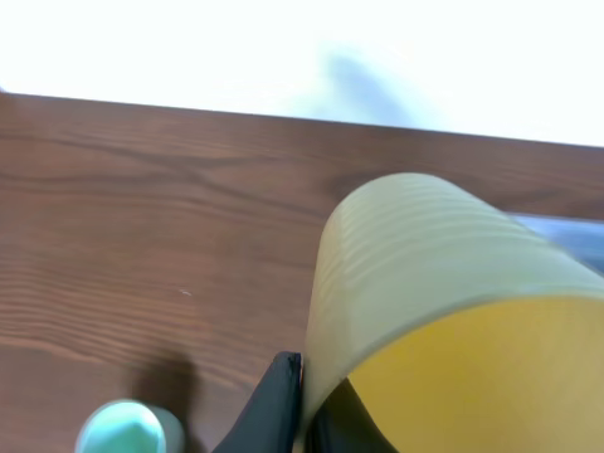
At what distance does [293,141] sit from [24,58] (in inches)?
15.10

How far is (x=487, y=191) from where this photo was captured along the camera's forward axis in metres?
0.503

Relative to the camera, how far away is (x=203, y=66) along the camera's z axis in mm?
500

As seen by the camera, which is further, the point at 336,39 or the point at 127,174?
the point at 127,174

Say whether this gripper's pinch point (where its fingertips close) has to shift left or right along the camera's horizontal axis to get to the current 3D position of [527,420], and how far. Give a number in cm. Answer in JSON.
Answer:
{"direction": "right", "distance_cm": 6.7}

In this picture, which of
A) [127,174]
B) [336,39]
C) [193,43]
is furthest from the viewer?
[127,174]

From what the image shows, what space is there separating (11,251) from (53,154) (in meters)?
0.146

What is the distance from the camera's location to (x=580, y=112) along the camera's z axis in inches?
18.15

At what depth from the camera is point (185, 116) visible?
579 mm

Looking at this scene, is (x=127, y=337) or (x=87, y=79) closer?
(x=127, y=337)

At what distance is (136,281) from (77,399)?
0.473 feet

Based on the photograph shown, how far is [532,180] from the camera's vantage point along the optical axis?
0.502 m

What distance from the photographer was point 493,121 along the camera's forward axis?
0.501 metres

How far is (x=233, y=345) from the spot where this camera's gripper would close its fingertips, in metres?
0.387

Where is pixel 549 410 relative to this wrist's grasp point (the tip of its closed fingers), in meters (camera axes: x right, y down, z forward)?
(0.071, 0.017, 0.018)

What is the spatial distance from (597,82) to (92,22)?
55.2 centimetres

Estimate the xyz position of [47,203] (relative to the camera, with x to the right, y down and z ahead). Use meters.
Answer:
(-0.345, -0.032, 0.544)

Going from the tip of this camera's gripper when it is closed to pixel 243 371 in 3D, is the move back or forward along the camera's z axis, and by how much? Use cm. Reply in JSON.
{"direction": "forward", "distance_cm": 35.4}

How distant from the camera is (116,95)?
58.8cm

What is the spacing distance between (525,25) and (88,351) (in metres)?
0.568

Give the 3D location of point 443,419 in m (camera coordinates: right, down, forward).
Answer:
(0.044, 0.060, 0.127)

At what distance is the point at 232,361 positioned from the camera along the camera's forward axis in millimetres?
454

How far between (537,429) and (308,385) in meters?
0.080

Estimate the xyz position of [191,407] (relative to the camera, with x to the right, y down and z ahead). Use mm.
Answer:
(-120, 196, 440)

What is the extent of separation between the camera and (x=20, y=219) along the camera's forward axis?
538mm

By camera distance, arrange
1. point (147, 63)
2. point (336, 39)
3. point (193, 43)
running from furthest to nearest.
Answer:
point (147, 63)
point (193, 43)
point (336, 39)

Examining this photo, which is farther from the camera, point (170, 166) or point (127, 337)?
point (170, 166)
